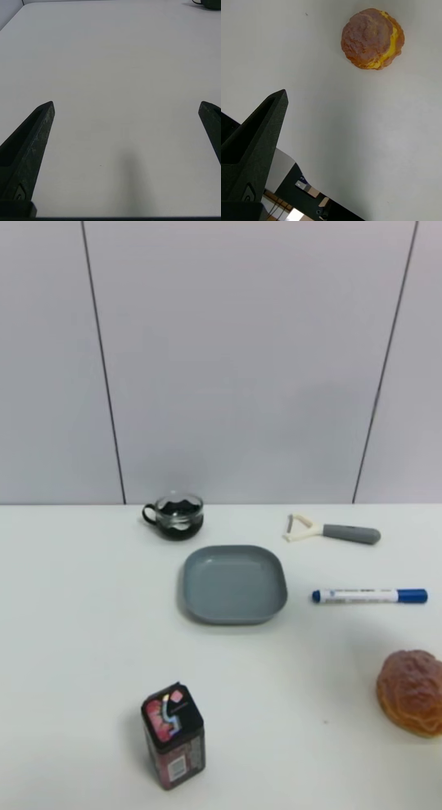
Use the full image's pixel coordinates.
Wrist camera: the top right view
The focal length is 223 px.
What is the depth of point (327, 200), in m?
0.372
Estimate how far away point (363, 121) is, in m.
0.334
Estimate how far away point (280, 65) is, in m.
0.325
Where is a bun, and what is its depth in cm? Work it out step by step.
Location: (372, 39)
Opposite edges: (350, 61), (392, 17)
Span in pixels = sqrt((392 - 350)**2 + (61 - 17)**2) = 61 px
True span ~ 7.2 cm
Distance from the camera = focal length * true span / span in pixels = 223 * 7.2 / 61 = 26.3 cm
